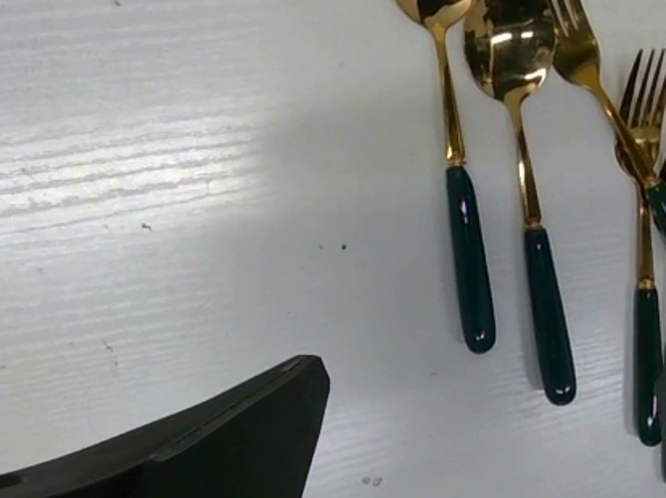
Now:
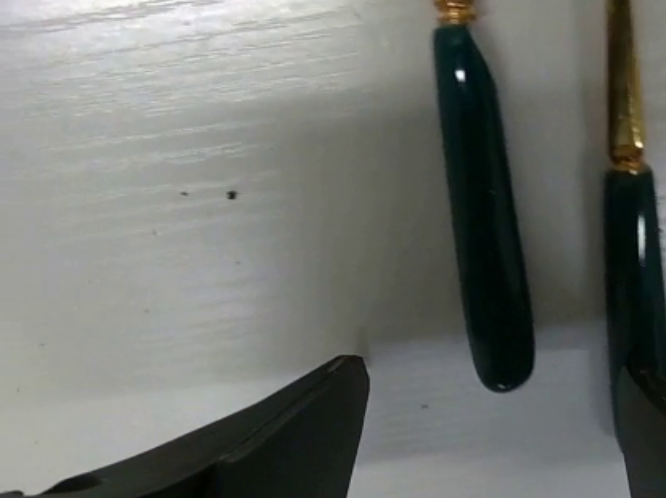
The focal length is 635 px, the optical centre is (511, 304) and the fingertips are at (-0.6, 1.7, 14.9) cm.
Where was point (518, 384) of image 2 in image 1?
[487, 350]
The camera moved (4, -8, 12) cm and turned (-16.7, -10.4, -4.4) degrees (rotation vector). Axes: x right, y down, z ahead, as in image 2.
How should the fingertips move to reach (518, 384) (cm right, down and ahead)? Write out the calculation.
In image 1: (487, 350)
Lens distortion: small
With the camera's turn undone = (487, 350) rotated by (16.7, 10.4, 4.4) degrees = (608, 164)
Disparity in y = 164 - 384 = -220 px
Pixels from centre = 164 - 304 = -140 px
Depth = (focal length · move down - pixels from centre · move ahead) / disparity = (635 · (-8) - (-140) · 12) / (-220) = (-5080 - (-1680)) / (-220) = -3400 / (-220) = 15.5 cm
Right of the camera = (x - centre x) · depth / focal length = (518 - 511) · 15.5 / 635 = 0.2 cm
Down from the camera = (y - centre y) · depth / focal length = (384 - 304) · 15.5 / 635 = 2.0 cm
Offset = (right, down, depth) - fingertips = (0.2, 2.0, 15.5) - (-0.6, 1.7, 14.9) = (0.8, 0.3, 0.6) cm
Between the fingers? yes
